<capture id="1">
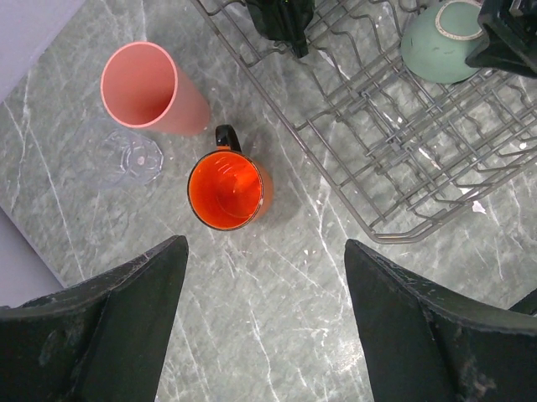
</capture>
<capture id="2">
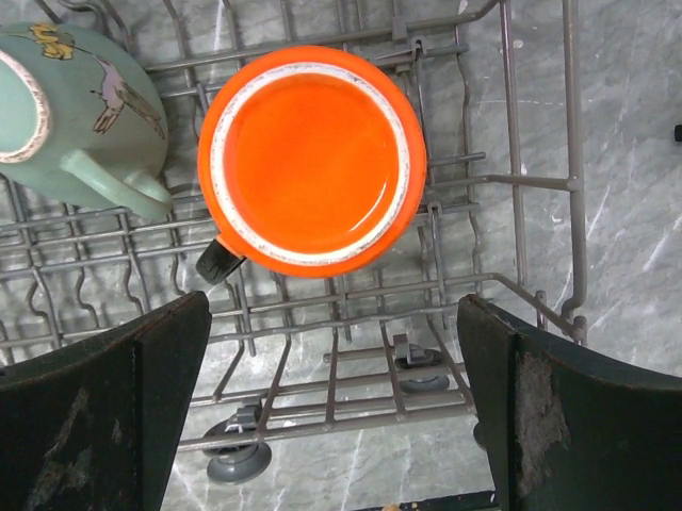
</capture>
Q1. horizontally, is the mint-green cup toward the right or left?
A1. Left

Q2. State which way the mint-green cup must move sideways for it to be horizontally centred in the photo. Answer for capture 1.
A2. Left

